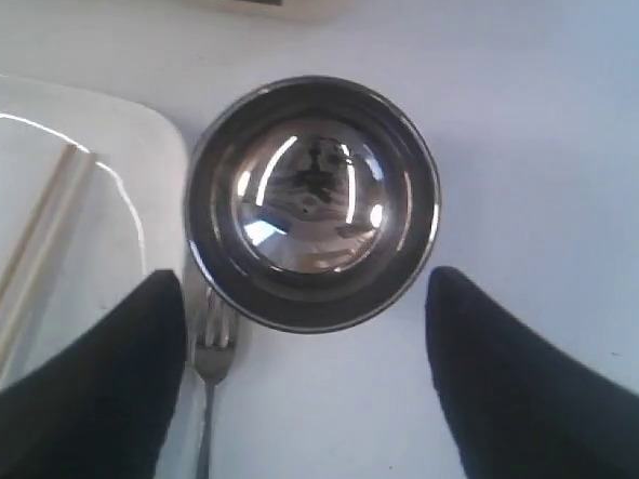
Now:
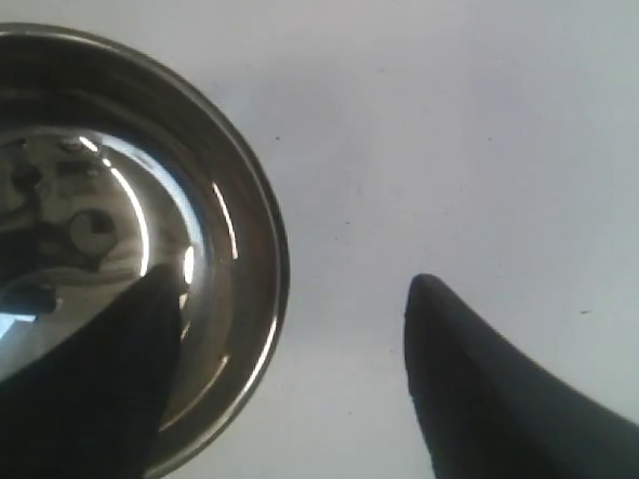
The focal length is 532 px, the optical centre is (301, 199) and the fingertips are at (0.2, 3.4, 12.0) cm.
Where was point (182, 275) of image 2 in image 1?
[369, 220]
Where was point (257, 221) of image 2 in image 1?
[427, 201]
